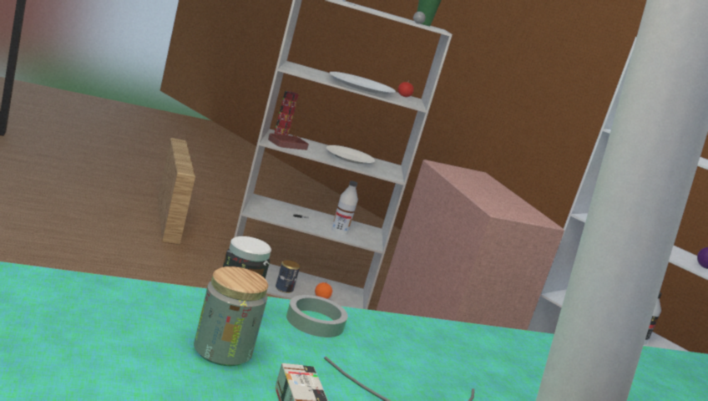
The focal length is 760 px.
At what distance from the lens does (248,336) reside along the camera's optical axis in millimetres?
1016

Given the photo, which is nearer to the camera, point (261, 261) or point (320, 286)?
point (261, 261)

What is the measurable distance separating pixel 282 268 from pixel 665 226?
2.425 meters

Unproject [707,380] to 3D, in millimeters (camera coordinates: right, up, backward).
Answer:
(680, -346, -1454)

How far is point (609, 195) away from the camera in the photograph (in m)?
0.580

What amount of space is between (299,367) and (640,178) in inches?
22.37

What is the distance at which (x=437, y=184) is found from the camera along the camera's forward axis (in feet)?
7.726

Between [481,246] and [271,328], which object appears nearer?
[271,328]

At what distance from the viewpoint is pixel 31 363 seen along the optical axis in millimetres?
907

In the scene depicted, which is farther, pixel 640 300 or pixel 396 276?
pixel 396 276

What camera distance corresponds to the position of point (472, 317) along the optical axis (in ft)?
6.952

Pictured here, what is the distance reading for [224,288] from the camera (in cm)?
99.1

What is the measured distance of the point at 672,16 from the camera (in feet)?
1.800

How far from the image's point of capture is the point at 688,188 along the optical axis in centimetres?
57.3

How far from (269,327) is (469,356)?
34.5 cm

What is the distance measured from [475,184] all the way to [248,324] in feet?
4.735

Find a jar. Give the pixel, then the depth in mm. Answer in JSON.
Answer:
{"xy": [231, 316], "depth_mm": 994}

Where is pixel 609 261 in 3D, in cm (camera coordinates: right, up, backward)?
(19.6, -4.7, -57.8)
